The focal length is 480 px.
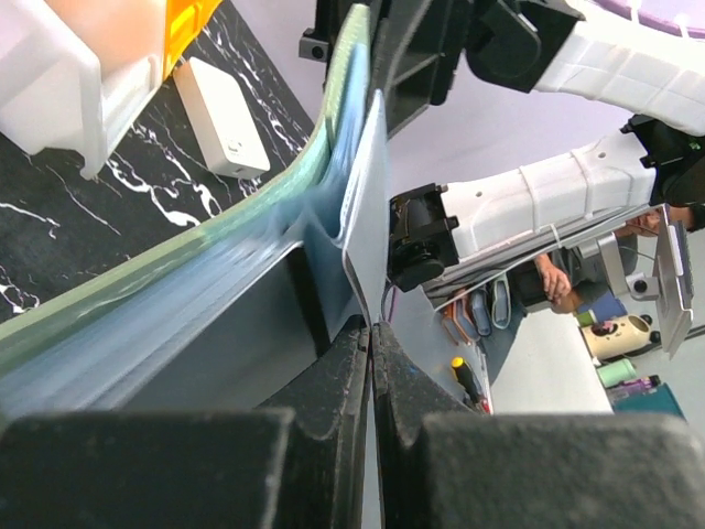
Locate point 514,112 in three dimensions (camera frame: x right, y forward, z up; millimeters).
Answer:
(242, 697, 225)

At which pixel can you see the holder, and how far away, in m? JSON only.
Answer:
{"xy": [139, 298], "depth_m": 0.096}

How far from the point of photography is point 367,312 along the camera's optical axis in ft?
0.381

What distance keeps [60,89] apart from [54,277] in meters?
0.094

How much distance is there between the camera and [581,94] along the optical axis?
1.125ft

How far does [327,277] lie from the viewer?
119 mm

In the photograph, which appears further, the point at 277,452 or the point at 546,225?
the point at 546,225

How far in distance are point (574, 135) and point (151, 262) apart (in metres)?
0.745

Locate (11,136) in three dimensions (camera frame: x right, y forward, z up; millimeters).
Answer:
(-181, 261, 68)

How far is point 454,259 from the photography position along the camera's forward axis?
1.565 feet

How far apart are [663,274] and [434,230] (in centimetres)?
54.1

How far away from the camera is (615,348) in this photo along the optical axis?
8.994 ft

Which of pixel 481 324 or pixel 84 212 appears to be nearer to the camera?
pixel 84 212

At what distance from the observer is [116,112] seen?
0.282 meters

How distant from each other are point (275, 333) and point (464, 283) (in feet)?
2.477

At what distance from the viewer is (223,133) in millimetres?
421

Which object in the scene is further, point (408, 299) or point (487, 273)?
point (487, 273)

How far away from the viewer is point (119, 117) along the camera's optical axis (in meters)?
0.286
